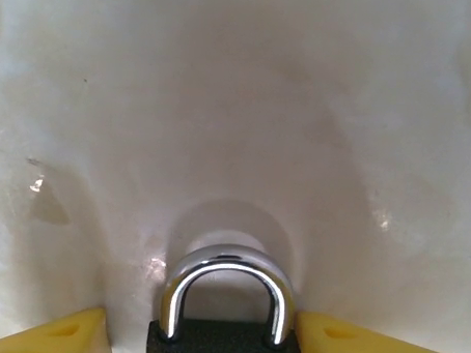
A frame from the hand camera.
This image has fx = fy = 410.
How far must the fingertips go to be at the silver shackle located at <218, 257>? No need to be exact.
1 inch, roughly.
